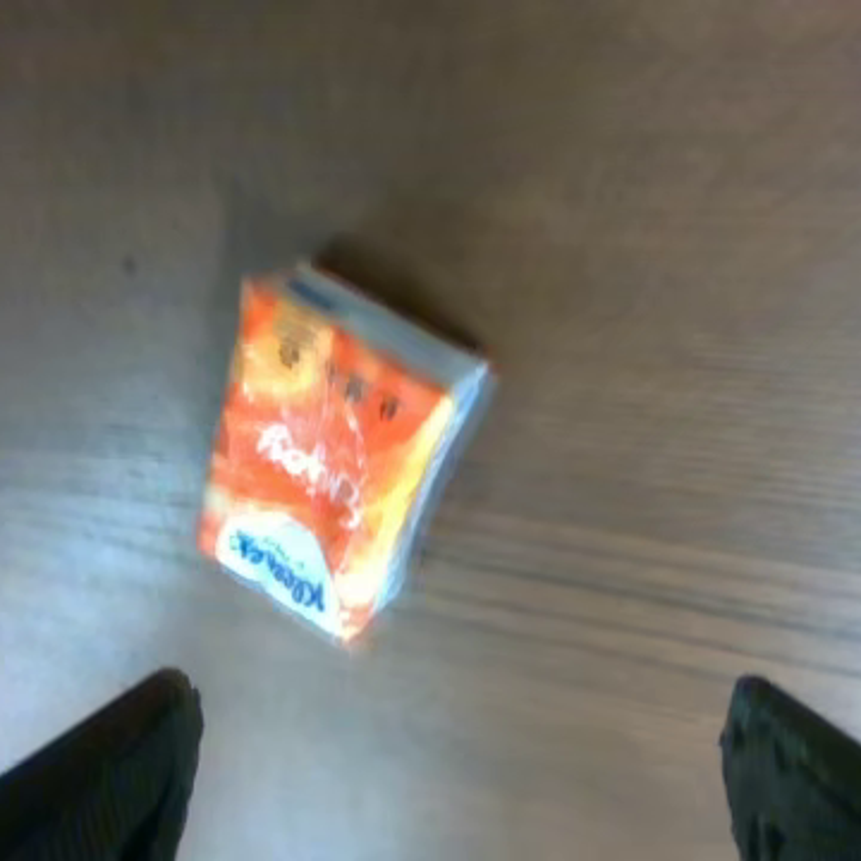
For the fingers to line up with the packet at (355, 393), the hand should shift 0.8 in left.
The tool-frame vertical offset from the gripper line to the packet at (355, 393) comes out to 0.5 in up.
